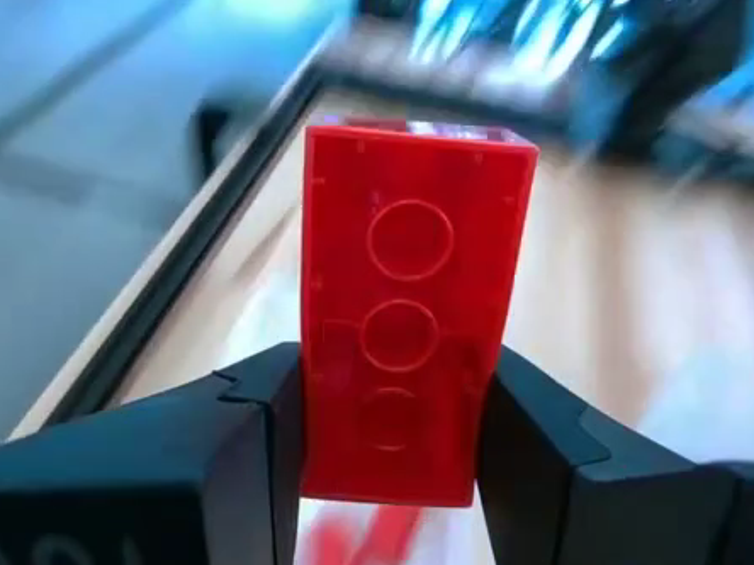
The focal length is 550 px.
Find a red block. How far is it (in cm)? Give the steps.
Pixel: (416, 184)
Edges: (303, 305), (505, 320)
Apparent span = sqrt((505 - 303)**2 + (320 - 305)**2) = 203 px
Real span ~ 3.0 cm
Depth = focal length * real span / apparent span = 550 * 3.0 / 203 = 8.1 cm
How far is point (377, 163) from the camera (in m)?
0.08
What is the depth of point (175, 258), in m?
0.44
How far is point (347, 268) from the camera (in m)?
0.08
